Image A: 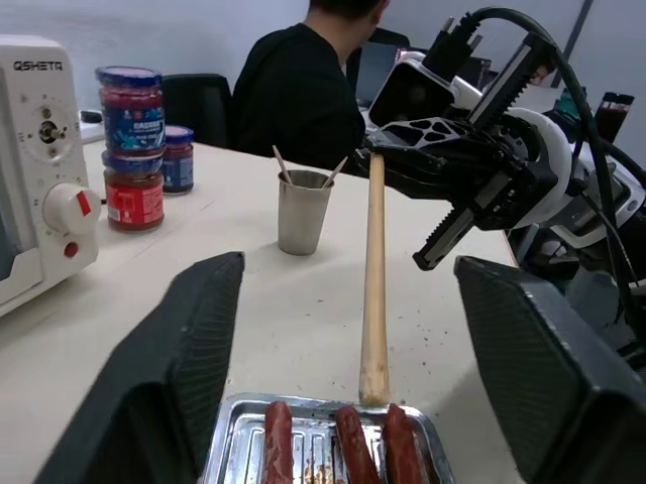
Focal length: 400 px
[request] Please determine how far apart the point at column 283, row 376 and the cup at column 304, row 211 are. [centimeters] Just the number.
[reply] 19.3
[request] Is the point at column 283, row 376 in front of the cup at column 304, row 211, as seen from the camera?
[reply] Yes.
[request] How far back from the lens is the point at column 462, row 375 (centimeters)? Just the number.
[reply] 33.5
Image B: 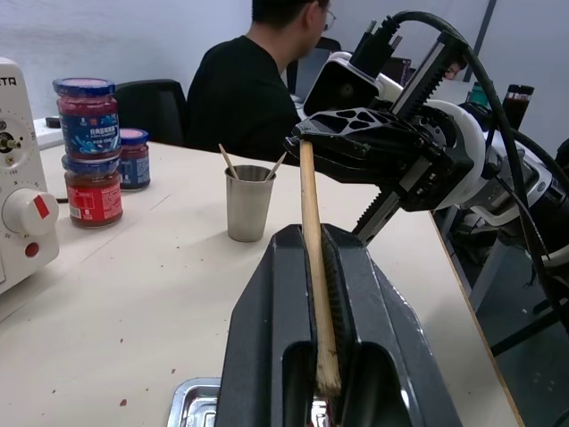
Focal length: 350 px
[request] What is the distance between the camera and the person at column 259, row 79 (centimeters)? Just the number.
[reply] 89.6
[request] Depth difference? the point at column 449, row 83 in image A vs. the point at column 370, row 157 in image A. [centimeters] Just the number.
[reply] 4.6
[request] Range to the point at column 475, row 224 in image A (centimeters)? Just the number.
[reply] 23.5
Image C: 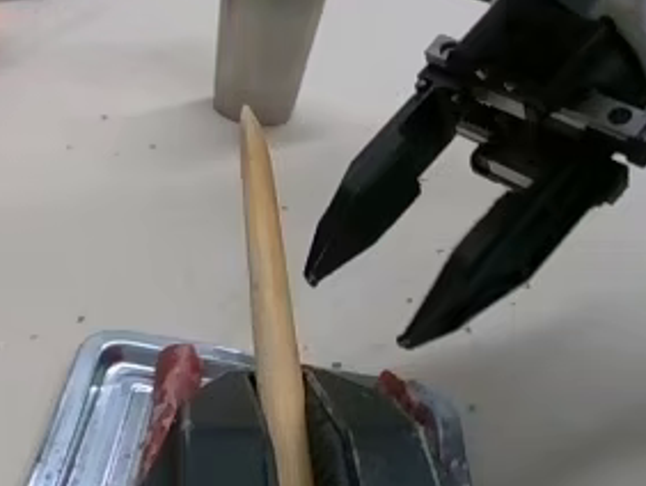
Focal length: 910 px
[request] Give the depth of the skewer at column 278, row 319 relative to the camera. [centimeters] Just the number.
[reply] 10.5
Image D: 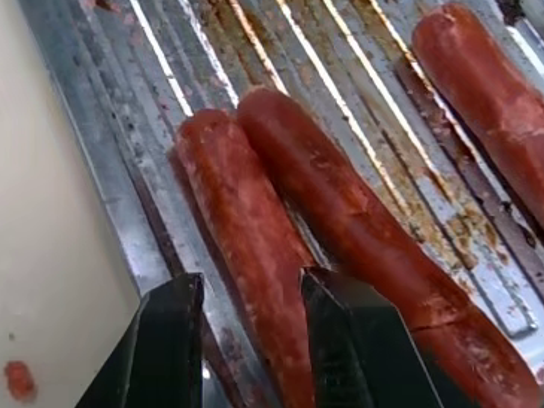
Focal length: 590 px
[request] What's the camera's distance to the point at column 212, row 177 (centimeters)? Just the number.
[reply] 13.8
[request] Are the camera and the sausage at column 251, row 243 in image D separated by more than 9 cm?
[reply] Yes.
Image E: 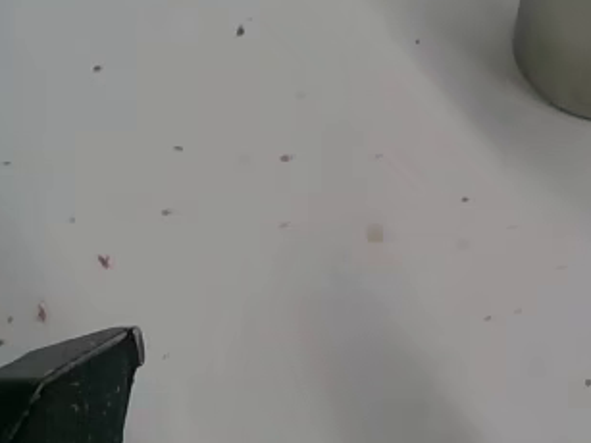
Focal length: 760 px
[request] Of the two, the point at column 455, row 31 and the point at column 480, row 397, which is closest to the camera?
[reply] point at column 480, row 397
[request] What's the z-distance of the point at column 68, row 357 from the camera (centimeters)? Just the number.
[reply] 8.8
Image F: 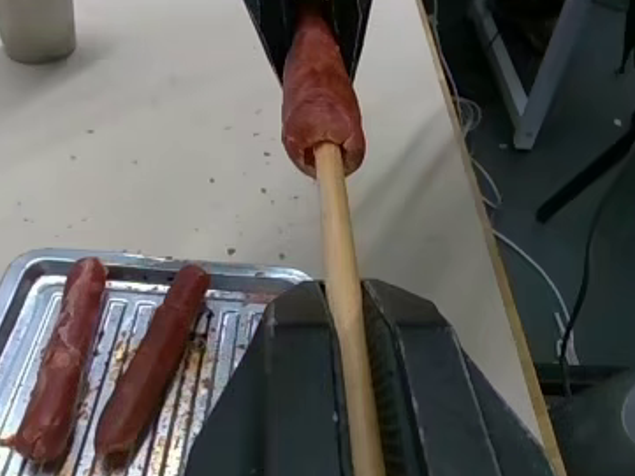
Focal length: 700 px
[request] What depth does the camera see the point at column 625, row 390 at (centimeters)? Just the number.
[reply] 42.8
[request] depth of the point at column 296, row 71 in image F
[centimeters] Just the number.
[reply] 16.3
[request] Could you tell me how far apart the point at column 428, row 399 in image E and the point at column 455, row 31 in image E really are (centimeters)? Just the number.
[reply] 12.2
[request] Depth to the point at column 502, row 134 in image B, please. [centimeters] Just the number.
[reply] 21.0
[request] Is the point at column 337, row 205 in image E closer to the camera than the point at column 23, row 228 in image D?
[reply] No.
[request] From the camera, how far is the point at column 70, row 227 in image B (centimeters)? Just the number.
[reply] 43.7
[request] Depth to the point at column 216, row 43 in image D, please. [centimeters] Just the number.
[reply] 16.8
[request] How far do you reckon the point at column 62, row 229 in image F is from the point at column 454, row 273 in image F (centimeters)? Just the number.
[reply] 19.8
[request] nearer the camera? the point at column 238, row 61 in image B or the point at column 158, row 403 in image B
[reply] point at column 158, row 403 in image B
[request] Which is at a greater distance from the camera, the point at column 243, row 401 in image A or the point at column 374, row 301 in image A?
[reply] point at column 243, row 401 in image A
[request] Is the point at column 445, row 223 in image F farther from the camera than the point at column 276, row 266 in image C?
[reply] Yes.
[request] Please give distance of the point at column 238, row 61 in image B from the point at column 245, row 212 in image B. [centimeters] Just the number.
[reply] 62.6
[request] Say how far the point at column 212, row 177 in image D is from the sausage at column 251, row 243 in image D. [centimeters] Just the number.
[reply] 1.9
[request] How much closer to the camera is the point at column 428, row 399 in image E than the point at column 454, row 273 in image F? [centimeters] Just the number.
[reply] 18.2
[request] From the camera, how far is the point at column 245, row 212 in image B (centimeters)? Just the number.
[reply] 43.1
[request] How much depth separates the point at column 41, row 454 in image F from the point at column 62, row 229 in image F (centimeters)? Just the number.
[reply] 11.2
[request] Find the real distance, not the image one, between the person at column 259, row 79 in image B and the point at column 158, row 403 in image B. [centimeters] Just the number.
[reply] 80.7
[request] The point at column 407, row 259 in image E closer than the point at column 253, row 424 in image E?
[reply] No.
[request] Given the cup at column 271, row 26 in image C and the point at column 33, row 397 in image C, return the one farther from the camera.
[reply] cup at column 271, row 26 in image C
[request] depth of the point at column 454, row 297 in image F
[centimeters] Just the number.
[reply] 34.0
